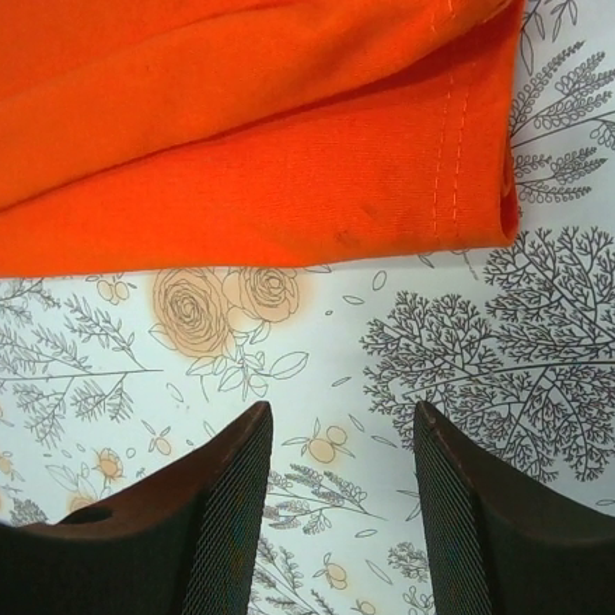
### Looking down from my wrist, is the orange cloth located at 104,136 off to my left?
Yes

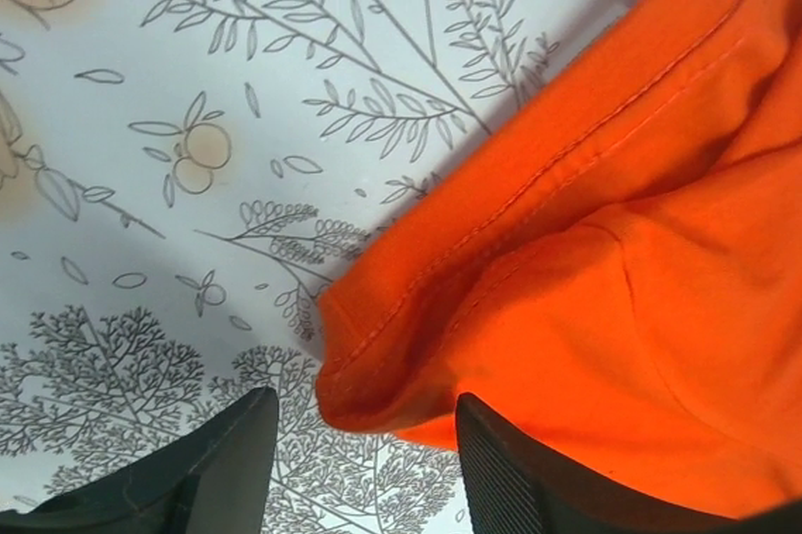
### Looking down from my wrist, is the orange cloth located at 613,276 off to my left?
No

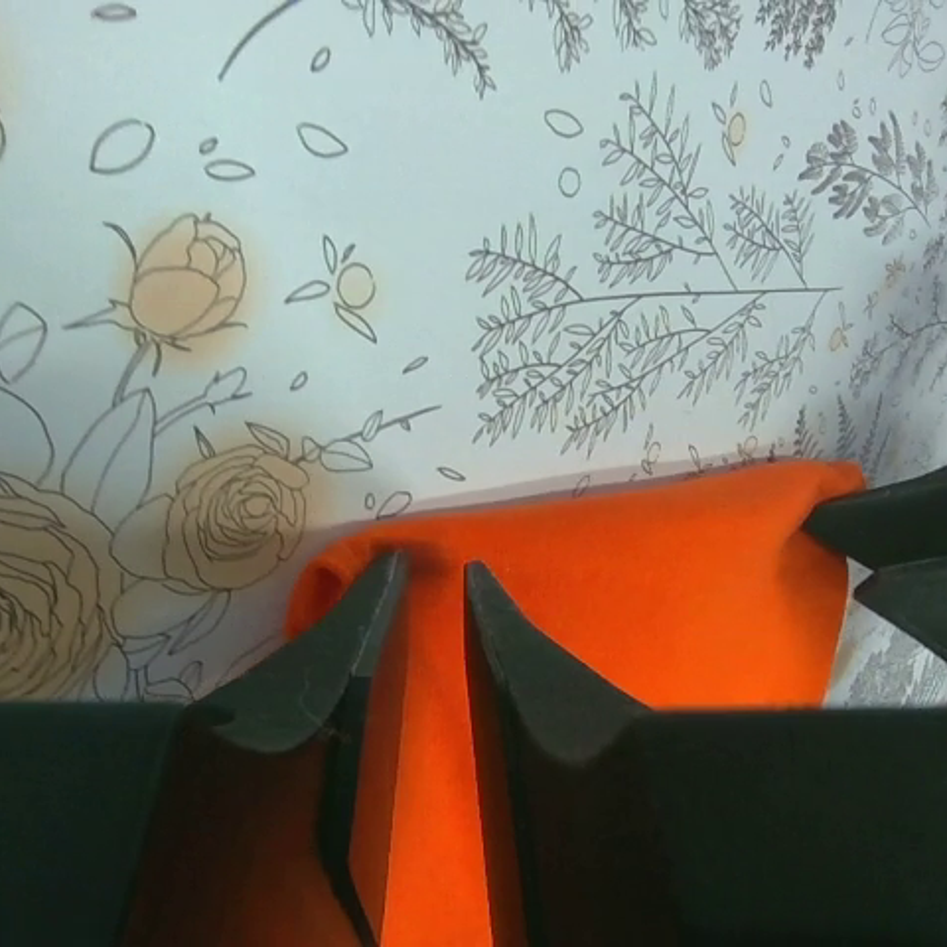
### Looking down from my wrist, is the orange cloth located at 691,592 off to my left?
No

